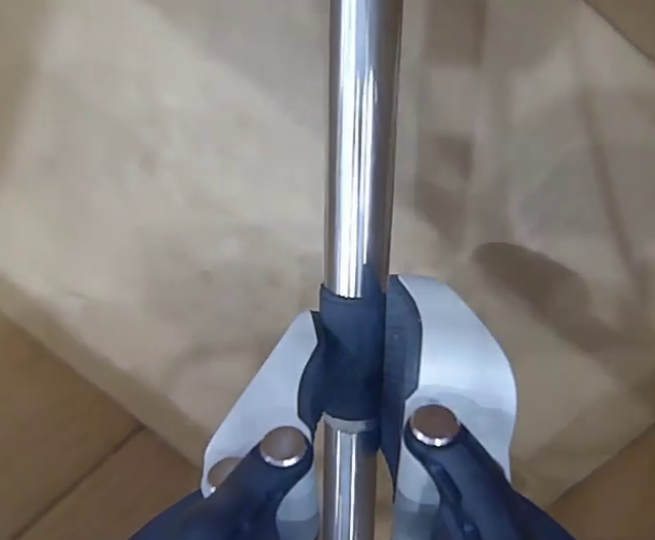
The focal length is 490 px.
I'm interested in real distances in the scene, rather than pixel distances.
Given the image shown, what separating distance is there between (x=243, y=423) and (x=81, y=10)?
0.490 feet

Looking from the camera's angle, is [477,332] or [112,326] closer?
[477,332]

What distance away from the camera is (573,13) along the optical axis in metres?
0.127

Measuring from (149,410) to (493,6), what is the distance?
196 mm

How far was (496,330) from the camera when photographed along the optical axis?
0.529 feet

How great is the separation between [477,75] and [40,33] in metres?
0.145

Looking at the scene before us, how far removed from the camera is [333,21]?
9.5 centimetres

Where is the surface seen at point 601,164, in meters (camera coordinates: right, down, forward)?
(0.077, -0.030, 0.136)

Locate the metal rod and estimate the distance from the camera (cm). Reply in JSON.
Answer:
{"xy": [358, 60], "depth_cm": 9.5}

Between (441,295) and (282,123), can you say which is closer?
(441,295)

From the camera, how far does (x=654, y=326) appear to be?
14.5 cm

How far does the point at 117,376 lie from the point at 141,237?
0.064m

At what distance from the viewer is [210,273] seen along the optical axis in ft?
0.607

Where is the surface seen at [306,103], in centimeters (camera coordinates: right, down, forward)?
(-0.8, -5.1, 15.6)

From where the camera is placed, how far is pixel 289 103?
158 millimetres

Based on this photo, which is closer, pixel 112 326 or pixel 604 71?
pixel 604 71

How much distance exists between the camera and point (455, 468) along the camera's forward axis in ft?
0.245

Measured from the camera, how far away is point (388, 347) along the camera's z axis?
11.0 centimetres
